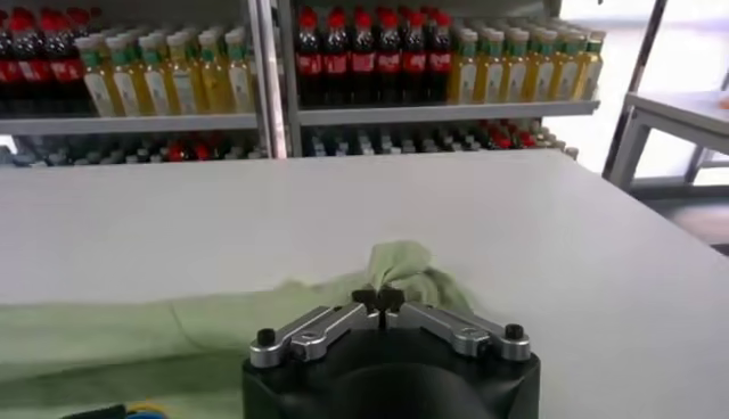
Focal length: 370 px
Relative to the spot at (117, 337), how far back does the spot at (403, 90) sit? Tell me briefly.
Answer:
80.3 cm, approximately.
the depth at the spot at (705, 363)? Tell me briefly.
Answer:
24.0 cm, roughly.
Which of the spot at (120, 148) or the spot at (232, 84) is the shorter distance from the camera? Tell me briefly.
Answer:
The spot at (232, 84) is closest.
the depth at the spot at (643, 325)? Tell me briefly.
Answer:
It's 27.0 cm away.
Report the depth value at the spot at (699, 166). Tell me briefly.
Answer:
It's about 201.5 cm away.
